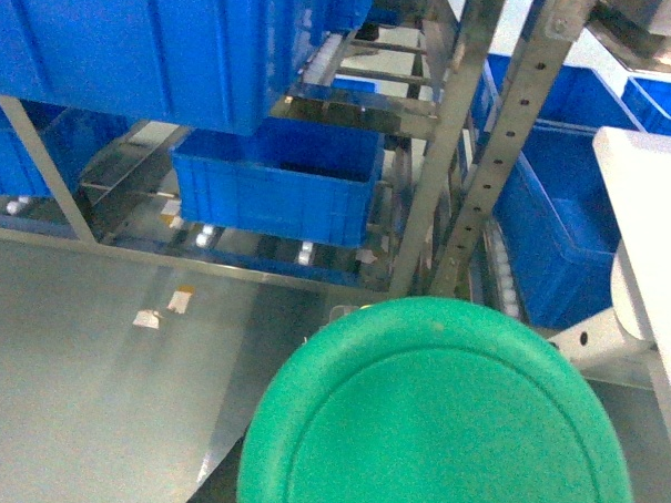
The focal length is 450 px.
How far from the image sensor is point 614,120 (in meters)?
1.108

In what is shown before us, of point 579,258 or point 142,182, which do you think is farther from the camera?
point 142,182

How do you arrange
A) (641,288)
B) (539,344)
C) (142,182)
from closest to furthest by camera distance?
(539,344)
(641,288)
(142,182)

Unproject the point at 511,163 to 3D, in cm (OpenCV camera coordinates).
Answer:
(27.4, -13.6, 68.9)

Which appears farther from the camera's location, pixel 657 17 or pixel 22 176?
pixel 22 176

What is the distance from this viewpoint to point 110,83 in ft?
1.531

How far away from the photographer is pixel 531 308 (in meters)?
0.764

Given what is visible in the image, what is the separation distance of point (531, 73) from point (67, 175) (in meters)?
0.798

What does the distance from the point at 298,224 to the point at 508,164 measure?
456 millimetres

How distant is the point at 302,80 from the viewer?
0.679 meters

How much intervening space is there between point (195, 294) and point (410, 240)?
68.1cm

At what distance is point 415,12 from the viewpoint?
120.3 centimetres

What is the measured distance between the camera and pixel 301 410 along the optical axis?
0.278ft

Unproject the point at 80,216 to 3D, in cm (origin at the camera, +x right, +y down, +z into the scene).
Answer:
(-50.9, -6.9, 88.8)

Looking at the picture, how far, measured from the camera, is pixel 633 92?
4.054 ft

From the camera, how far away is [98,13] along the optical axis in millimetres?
419

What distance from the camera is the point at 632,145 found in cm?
48.7

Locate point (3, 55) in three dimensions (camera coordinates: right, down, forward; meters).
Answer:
(-0.343, -0.203, 0.465)

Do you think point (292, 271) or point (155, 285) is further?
point (155, 285)

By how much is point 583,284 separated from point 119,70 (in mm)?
696

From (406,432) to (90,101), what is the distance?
0.526m

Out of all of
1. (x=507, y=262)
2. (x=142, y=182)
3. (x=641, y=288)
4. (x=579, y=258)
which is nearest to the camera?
(x=641, y=288)

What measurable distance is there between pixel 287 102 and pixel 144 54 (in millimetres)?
211
